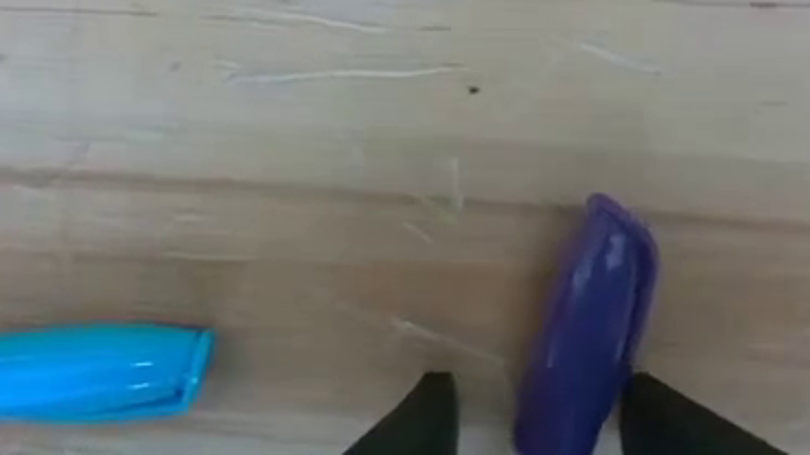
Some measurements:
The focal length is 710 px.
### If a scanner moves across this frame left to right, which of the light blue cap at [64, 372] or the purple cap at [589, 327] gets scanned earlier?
The light blue cap

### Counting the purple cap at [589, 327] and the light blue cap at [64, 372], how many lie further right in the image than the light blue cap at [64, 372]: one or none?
One

